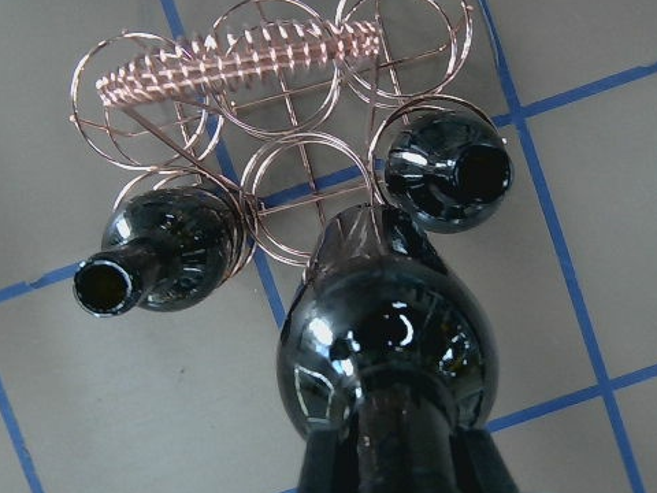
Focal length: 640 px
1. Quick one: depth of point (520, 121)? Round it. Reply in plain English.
Somewhere near 20 inches.
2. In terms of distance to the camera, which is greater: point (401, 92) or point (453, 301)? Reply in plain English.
Point (401, 92), I'd say.
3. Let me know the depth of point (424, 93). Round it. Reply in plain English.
Approximately 20 inches.
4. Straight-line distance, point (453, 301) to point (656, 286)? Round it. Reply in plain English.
Somewhere around 16 inches.
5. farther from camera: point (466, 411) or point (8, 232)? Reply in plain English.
I think point (8, 232).
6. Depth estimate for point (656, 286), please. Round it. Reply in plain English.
20 inches.
